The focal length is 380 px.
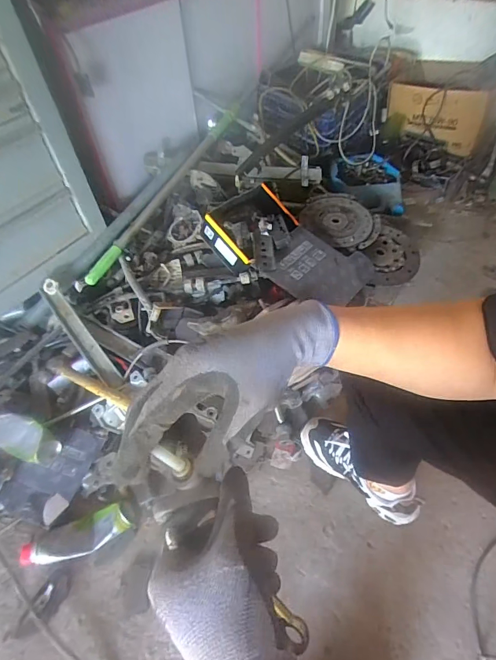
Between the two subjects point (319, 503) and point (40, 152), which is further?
point (40, 152)

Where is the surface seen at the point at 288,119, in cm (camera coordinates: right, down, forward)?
(14.2, -72.8, 131.9)

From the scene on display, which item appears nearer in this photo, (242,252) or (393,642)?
(393,642)

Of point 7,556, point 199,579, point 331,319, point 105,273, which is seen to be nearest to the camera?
point 199,579

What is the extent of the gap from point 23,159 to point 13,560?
2.615ft

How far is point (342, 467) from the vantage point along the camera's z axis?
72.8cm

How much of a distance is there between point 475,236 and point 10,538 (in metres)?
1.473

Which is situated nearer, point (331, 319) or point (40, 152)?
point (331, 319)

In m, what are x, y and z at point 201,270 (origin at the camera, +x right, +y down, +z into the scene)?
(-0.123, -0.160, 1.028)

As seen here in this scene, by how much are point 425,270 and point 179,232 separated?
739 mm

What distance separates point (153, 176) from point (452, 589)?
1.195 m

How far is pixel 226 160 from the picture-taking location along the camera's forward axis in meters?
1.206

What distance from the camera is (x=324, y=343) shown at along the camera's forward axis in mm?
290

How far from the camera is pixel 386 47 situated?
1.437 meters

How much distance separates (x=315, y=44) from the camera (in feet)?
5.287

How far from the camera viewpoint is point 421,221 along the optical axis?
124.3 centimetres

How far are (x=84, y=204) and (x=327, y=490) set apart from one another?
0.902m

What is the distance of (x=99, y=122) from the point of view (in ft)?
3.243

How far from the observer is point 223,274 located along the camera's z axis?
100.2cm

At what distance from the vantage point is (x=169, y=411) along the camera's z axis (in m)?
0.254

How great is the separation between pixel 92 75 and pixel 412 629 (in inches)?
51.42

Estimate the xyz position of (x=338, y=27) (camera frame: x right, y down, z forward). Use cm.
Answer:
(37.0, -122.8, 154.7)

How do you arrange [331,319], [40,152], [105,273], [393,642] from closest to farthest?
[331,319] → [393,642] → [40,152] → [105,273]
